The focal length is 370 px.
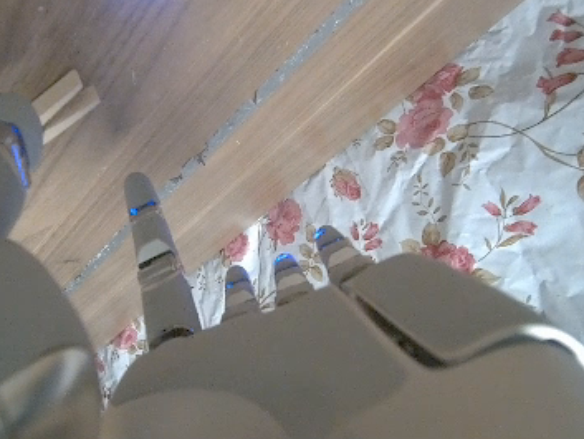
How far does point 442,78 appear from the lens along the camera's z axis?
0.477 m

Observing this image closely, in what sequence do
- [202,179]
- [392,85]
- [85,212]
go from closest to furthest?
1. [85,212]
2. [202,179]
3. [392,85]

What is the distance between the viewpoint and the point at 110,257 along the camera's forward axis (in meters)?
0.327

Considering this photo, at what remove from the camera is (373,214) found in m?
0.491

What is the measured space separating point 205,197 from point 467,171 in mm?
287

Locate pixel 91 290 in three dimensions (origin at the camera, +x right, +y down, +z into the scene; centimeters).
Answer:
(-21.9, 7.2, 37.1)

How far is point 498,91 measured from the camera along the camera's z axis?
451 mm

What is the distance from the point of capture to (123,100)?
17.8 centimetres

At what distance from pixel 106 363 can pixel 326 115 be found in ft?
1.962

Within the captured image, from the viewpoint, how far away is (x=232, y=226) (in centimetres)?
49.4

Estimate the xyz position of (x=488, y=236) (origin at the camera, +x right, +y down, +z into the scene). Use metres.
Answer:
(0.201, 0.017, 0.439)

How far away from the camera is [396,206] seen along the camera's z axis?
480 millimetres

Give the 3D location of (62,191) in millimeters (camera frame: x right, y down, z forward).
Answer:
(-139, -16, 203)

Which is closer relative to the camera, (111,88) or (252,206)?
(111,88)

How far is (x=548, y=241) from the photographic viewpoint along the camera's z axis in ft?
1.389

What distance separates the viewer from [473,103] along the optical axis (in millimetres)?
457

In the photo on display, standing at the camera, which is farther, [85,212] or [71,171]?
[85,212]

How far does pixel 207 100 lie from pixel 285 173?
223 millimetres

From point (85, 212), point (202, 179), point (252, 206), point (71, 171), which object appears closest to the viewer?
point (71, 171)

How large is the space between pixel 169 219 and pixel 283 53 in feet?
0.589

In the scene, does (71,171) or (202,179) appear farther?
(202,179)

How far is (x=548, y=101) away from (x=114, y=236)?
440 mm
